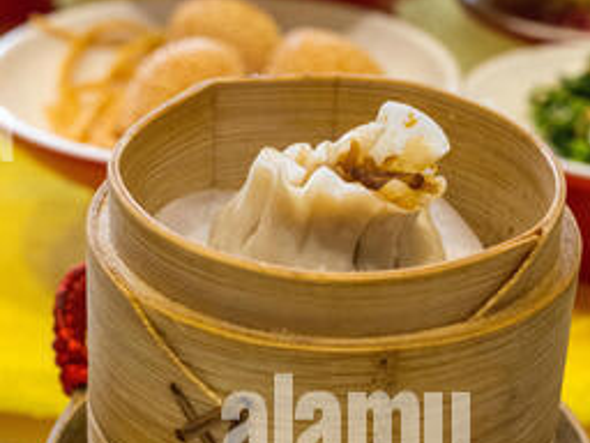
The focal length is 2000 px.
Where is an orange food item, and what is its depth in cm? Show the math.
Pixel: (176, 74)
Opposite edges: (120, 104), (231, 47)
Span in pixels = √((231 − 120)² + (104 − 47)²) = 125 px
True span ≈ 4.8 cm
Depth = focal length × true span ÷ span in pixels = 2000 × 4.8 ÷ 125 = 76.8 cm
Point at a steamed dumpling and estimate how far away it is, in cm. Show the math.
Pixel: (342, 199)
Opposite edges: (210, 238), (439, 174)
Span in pixels = √((439 − 210)² + (238 − 174)²) = 238 px
True span ≈ 5.7 cm
Depth = focal length × true span ÷ span in pixels = 2000 × 5.7 ÷ 238 = 47.9 cm
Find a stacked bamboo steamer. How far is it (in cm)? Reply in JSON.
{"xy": [333, 347], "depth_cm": 45.1}
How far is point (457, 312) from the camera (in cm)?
46.2
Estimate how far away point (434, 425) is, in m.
0.465
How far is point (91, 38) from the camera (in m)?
0.884
